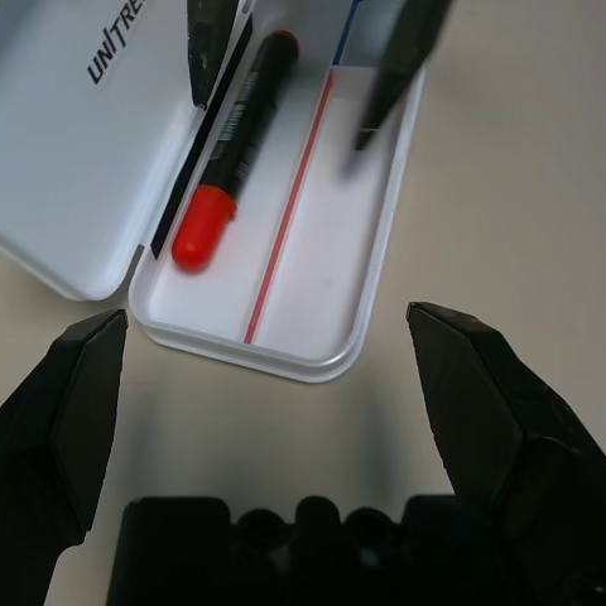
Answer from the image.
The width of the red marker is 1.7 cm.
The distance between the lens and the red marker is 19.2 cm.
